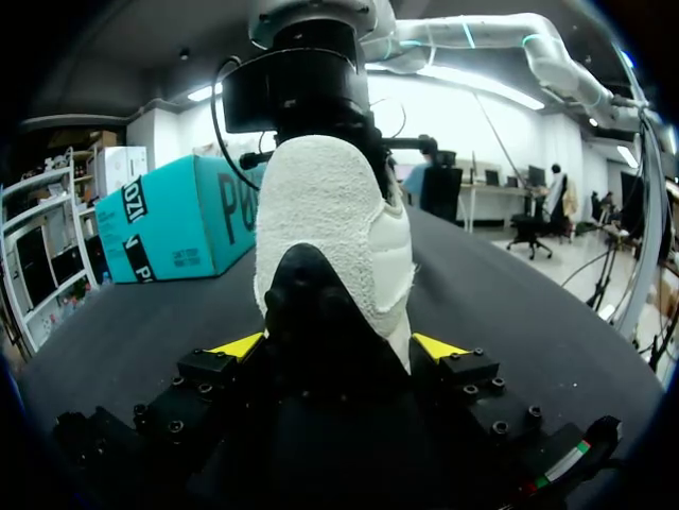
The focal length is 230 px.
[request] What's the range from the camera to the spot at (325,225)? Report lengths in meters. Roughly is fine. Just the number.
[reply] 0.08
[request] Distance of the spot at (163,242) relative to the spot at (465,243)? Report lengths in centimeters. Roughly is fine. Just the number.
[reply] 44
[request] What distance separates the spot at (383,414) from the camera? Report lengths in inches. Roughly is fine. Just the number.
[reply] 3
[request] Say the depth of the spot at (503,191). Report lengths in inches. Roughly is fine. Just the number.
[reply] 104
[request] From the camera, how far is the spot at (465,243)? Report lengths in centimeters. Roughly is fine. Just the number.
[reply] 31
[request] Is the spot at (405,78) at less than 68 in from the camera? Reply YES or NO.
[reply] NO.
